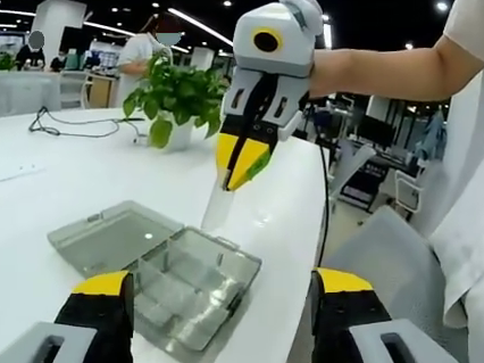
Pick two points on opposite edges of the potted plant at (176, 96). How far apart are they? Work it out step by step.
Actual size ≈ 26.6 cm
Opposite edges: (160, 148), (186, 66)
Size in the image = sqrt((186 - 160)^2 + (148 - 66)^2) = 86 px
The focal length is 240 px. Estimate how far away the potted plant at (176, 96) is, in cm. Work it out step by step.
Distance from the camera = focal length * actual size / size in the image = 240 * 26.6 / 86 = 74.2 cm
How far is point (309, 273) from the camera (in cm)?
34.6
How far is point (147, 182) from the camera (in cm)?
51.9
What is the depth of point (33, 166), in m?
0.431
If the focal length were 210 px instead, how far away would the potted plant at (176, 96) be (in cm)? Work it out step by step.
Distance from the camera = focal length * actual size / size in the image = 210 * 26.6 / 86 = 65.0 cm
